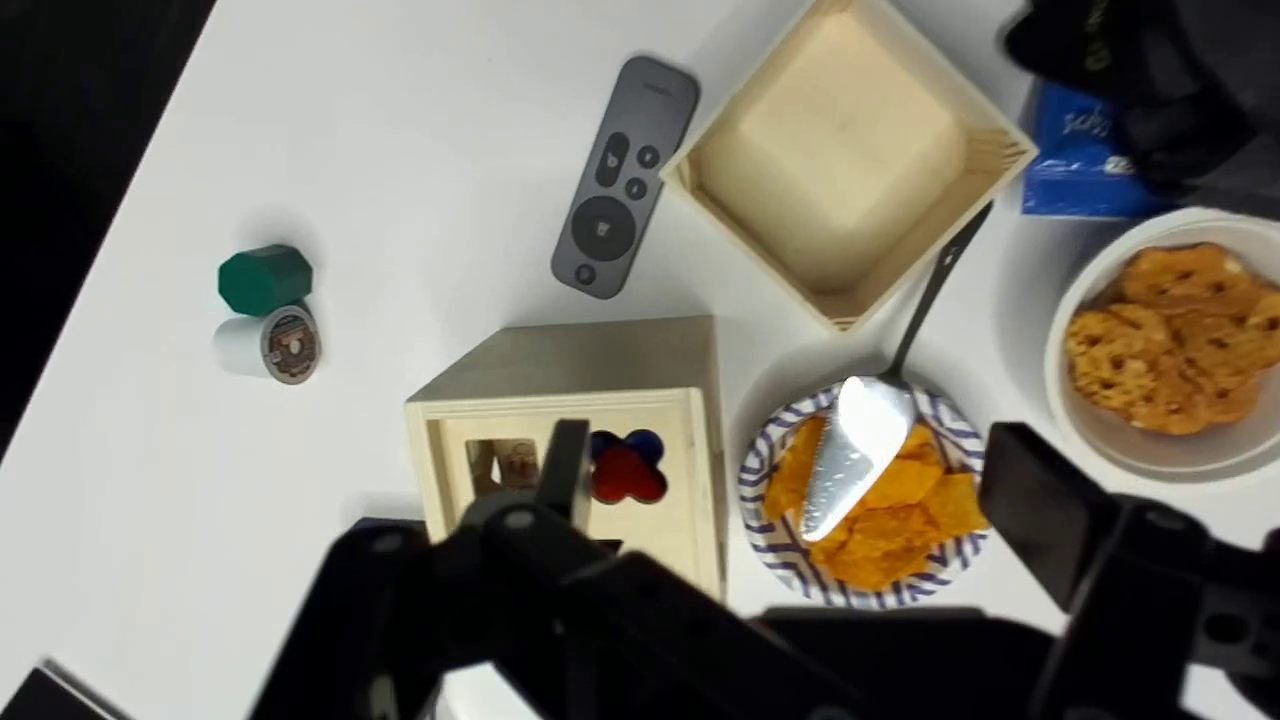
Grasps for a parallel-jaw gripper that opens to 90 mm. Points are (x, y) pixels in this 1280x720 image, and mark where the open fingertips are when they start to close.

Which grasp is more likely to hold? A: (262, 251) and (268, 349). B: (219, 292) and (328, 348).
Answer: B

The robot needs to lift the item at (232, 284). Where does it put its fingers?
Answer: [[208, 320], [317, 321]]

